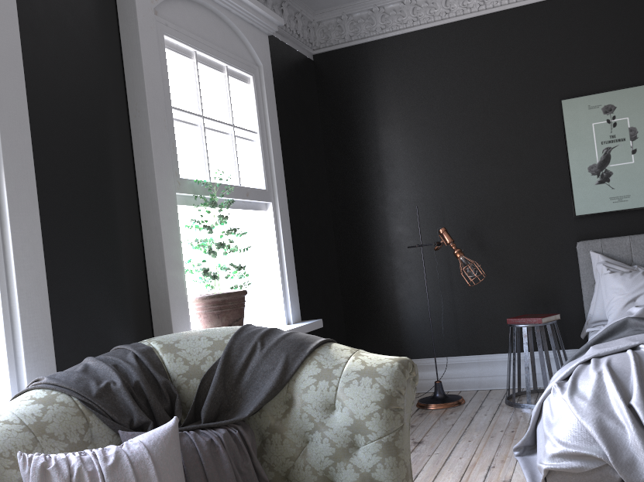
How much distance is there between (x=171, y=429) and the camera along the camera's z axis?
236cm

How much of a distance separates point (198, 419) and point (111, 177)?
1.67m

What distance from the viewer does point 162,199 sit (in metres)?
4.03

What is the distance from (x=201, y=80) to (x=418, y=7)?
2.83 m

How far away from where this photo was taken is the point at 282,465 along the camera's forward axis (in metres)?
2.73

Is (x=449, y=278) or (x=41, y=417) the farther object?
(x=449, y=278)

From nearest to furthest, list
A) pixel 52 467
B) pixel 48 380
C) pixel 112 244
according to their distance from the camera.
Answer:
pixel 52 467 → pixel 48 380 → pixel 112 244

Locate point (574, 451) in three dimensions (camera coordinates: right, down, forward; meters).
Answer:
(1.29, 1.08, 3.48)

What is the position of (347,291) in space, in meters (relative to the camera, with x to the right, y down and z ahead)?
(0.26, 0.51, 7.00)

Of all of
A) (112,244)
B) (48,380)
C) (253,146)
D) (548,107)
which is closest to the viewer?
(48,380)

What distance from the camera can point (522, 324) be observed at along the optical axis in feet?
18.6

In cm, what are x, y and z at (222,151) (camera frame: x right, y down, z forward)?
(-70, -64, 490)

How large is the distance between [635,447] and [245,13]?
13.1 ft

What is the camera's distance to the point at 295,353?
2.83 m

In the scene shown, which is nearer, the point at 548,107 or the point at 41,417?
the point at 41,417

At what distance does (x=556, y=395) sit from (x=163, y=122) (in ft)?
9.18

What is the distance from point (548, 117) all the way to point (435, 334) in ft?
7.53

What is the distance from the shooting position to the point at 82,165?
3.63 meters

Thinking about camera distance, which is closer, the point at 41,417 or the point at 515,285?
the point at 41,417

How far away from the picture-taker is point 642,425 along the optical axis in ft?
11.1

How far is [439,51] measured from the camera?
664 centimetres

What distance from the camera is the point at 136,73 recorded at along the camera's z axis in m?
4.03

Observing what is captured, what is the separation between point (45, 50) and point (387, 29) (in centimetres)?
404
